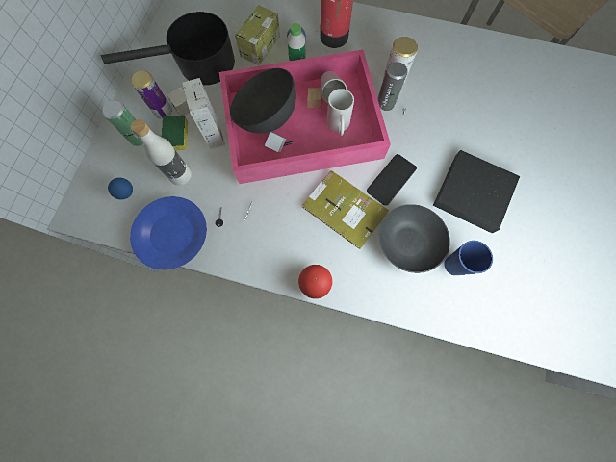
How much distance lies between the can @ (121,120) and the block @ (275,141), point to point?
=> Around 14.9 inches.
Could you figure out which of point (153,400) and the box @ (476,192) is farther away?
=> point (153,400)
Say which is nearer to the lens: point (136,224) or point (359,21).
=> Point (136,224), by the look of it.
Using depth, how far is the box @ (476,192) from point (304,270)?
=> I get 19.1 inches.
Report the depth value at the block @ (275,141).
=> Maybe 34.4 inches.
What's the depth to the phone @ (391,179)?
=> Its depth is about 35.0 inches.
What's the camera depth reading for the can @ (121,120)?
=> I'd say 32.2 inches.
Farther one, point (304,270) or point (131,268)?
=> Point (131,268), by depth.
